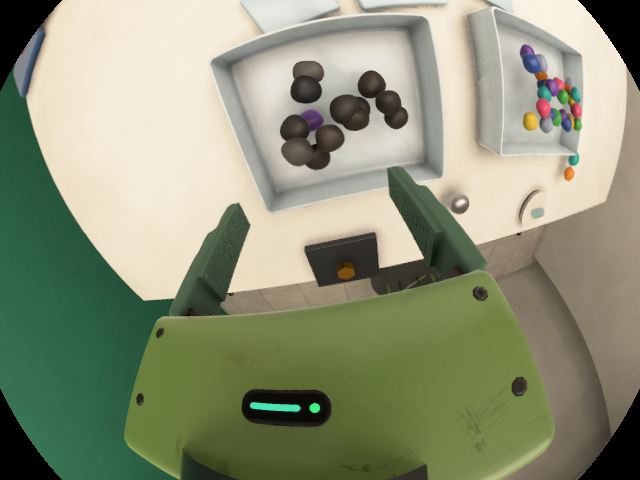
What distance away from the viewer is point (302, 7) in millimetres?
139

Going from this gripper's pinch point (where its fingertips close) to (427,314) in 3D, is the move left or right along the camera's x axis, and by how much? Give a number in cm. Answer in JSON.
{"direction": "right", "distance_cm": 2.8}

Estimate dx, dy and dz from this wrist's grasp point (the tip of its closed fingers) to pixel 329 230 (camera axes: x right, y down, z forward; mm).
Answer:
(21, 13, 222)

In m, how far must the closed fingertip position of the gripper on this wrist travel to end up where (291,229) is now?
0.22

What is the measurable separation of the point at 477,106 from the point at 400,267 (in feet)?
3.36

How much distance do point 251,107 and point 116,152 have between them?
11.10 inches

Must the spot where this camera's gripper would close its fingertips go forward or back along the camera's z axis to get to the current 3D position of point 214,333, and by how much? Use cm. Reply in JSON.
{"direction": "back", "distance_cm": 9.4}

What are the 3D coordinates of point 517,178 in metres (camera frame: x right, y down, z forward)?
(0.400, -0.125, 0.285)

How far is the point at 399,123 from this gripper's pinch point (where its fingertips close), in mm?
132

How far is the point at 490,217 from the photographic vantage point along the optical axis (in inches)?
13.72

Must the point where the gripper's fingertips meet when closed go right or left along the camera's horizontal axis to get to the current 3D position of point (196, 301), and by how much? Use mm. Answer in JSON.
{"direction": "left", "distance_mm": 54}

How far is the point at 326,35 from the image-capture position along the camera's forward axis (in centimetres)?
16.9

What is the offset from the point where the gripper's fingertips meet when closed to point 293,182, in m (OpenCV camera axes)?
(-0.034, -0.055, 0.159)

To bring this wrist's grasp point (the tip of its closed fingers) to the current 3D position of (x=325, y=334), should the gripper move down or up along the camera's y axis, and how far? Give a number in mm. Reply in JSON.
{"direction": "down", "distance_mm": 50}

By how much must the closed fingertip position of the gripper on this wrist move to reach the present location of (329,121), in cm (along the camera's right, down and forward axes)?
(1.7, -12.4, 10.2)

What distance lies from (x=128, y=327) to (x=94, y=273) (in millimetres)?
382

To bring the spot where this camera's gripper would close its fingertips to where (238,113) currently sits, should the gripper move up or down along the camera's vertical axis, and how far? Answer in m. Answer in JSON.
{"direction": "up", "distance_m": 0.123}

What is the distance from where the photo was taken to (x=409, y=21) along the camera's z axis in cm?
13.1

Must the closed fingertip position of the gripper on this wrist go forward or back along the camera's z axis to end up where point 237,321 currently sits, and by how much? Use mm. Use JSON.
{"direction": "back", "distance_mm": 92}

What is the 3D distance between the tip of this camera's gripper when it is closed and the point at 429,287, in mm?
110
